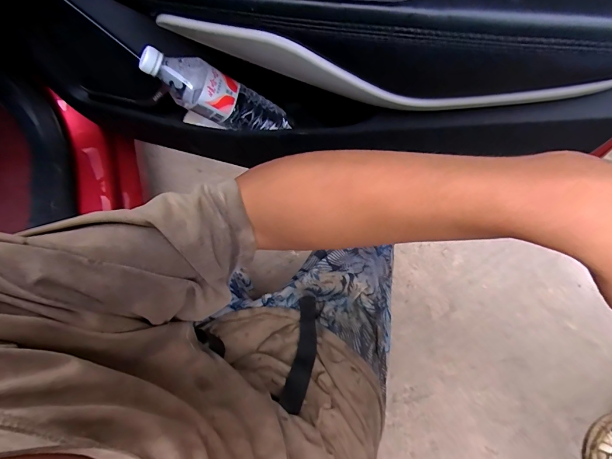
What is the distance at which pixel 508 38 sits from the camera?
0.840ft

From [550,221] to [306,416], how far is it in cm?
44.1

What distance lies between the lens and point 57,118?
2.155 ft

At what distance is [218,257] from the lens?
0.843 feet

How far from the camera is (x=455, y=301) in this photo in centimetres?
100.6

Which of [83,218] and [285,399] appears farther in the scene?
[285,399]

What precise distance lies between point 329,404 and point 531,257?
0.738m

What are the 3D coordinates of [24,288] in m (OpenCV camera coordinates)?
(-0.156, 0.033, 0.190)

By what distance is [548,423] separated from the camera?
78.0 cm

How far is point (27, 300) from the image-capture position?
0.192 m

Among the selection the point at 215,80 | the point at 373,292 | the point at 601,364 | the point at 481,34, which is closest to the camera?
the point at 481,34

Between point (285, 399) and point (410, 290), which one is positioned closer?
point (285, 399)

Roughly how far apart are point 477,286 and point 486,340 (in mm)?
148

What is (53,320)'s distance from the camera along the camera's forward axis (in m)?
0.203

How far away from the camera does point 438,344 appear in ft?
3.305

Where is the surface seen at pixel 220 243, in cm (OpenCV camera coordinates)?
(-6.3, 1.1, 25.3)

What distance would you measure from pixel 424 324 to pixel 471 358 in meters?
0.188

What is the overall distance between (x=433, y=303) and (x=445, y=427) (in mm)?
339

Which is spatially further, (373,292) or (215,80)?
(373,292)

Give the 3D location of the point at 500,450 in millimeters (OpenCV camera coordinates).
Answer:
(431, 490, 762)

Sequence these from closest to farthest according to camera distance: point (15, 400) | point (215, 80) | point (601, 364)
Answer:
point (15, 400) < point (215, 80) < point (601, 364)

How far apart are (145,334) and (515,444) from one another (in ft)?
2.875

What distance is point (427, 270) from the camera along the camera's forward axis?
3.371 feet
